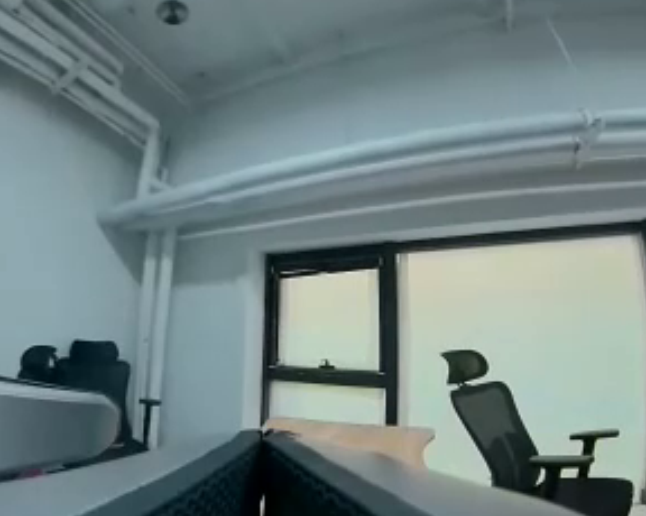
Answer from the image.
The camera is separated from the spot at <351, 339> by 2.2m.
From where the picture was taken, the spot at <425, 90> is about 2.0m away.
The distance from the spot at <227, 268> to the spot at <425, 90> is 1.7m.
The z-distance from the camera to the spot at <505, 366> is 1.9m.
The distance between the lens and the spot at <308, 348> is 2.3m.
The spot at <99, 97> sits 1.8m from the camera.
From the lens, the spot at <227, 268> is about 2.3m away.
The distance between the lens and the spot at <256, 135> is 2.3m.
